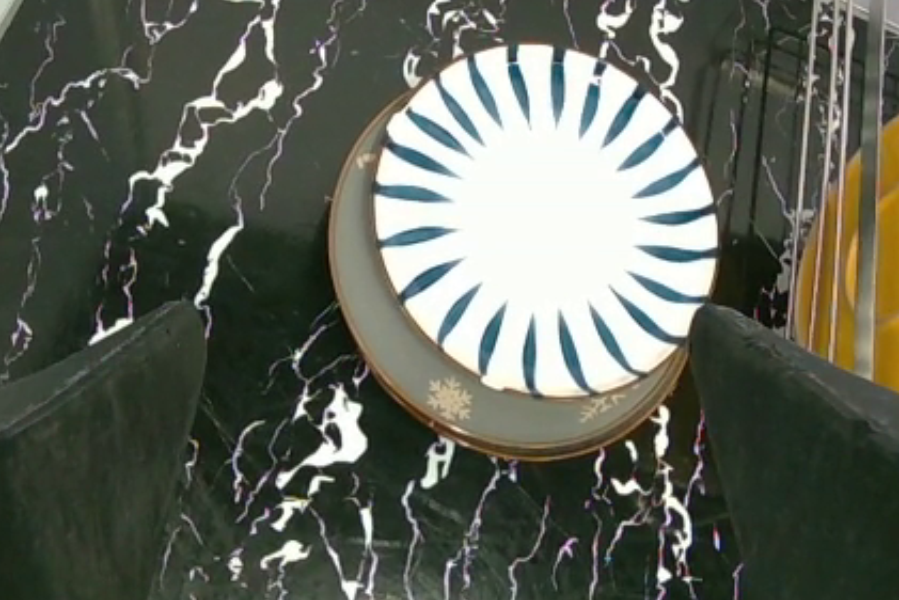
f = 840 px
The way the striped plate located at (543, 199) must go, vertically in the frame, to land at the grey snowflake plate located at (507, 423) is down.
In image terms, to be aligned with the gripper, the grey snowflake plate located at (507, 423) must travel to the left.
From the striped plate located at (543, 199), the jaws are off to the left as seen in the photo.
